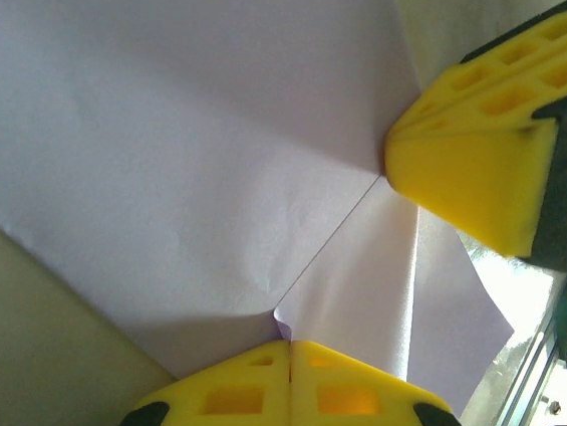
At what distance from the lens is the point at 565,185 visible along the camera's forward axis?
7.7 cm

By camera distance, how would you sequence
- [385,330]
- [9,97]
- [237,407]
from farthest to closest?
1. [385,330]
2. [237,407]
3. [9,97]

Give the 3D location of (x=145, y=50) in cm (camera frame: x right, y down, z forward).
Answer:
(-2.2, -2.6, 6.3)

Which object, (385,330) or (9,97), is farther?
(385,330)

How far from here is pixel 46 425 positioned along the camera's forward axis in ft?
0.201

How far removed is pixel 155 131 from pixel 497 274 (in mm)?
165

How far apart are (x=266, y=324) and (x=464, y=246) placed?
0.308ft

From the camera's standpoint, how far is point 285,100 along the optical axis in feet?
0.273

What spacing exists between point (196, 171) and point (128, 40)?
0.077 feet

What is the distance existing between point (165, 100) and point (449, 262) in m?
0.115

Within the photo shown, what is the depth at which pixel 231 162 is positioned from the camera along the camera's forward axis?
77 millimetres

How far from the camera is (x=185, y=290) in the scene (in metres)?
0.074

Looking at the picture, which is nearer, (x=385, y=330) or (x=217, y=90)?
(x=217, y=90)

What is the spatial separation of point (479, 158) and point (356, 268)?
0.042 metres

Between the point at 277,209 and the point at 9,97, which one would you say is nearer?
the point at 9,97

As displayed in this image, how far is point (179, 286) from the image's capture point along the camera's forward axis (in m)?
0.073

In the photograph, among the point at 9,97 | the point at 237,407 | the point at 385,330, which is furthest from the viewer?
the point at 385,330

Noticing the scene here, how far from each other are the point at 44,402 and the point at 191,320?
26 mm

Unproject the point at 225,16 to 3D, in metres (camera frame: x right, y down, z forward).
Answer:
(-0.011, -0.035, 0.071)

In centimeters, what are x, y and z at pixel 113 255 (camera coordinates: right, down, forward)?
(-2.8, 0.7, 6.4)

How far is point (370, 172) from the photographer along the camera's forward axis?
0.346 ft

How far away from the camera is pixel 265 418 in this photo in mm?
60

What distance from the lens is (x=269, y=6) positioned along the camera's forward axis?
0.077 meters
